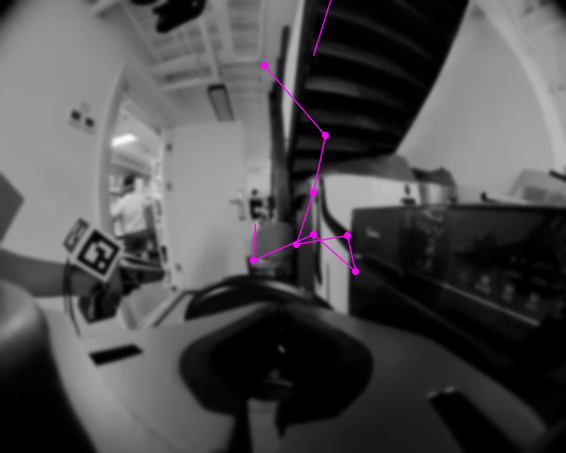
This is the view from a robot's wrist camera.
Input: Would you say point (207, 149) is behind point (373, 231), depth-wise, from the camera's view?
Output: yes
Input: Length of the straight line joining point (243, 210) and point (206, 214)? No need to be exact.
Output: approximately 40cm
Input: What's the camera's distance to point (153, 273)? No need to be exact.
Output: approximately 25cm
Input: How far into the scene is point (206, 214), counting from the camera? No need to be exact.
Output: approximately 162cm
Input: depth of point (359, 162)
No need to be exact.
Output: approximately 60cm
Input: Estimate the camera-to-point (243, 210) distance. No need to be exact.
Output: approximately 171cm
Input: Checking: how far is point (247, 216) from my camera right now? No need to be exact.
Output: approximately 172cm
